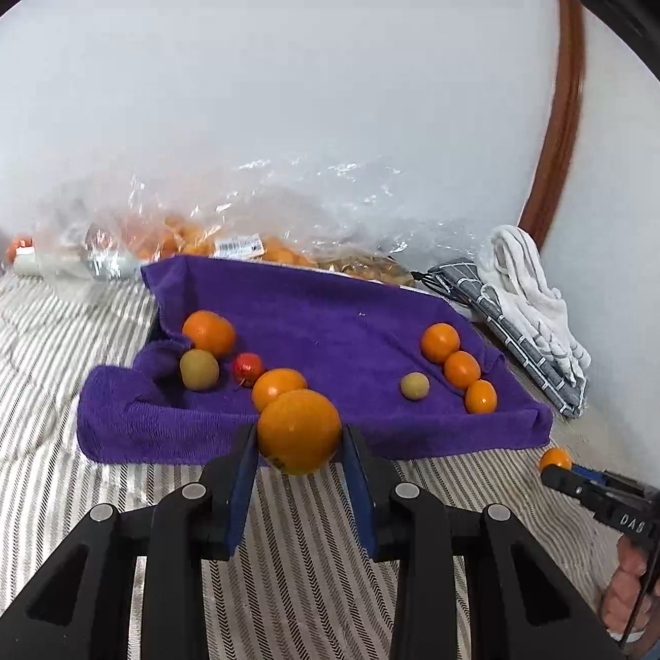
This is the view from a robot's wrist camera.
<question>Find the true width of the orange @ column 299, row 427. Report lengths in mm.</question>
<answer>30 mm, roughly.</answer>
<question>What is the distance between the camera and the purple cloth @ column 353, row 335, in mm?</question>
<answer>Looks like 308 mm.</answer>
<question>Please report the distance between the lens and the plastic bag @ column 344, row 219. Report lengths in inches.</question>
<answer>The camera is 15.8 in from the plastic bag @ column 344, row 219.</answer>
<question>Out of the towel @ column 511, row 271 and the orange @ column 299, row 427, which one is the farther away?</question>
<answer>The towel lies farther out.</answer>
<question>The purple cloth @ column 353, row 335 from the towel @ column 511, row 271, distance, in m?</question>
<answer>~0.306 m</answer>
